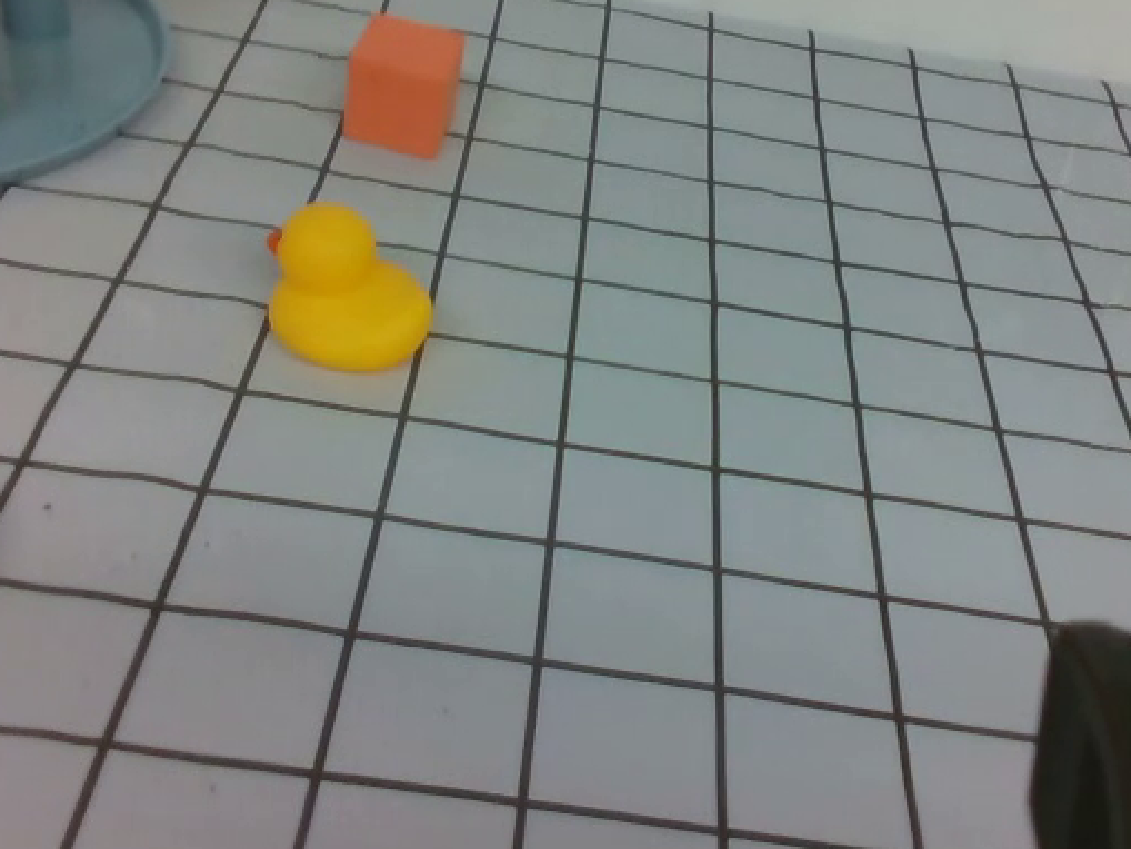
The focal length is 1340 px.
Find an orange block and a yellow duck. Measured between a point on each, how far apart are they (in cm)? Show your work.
Orange block: at (405, 63), depth ≈ 46.7 cm
Yellow duck: at (347, 310), depth ≈ 39.1 cm
Gap in the image plane ≈ 8.8 cm
Depth gap = 46.7 − 39.1 = 7.6 cm
Distance = √(gap in the image plane² + depth gap²) = √(8.8² + 7.6²) = 11.6 cm
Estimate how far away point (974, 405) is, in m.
0.444
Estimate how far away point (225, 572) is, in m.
0.338
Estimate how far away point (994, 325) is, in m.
0.478
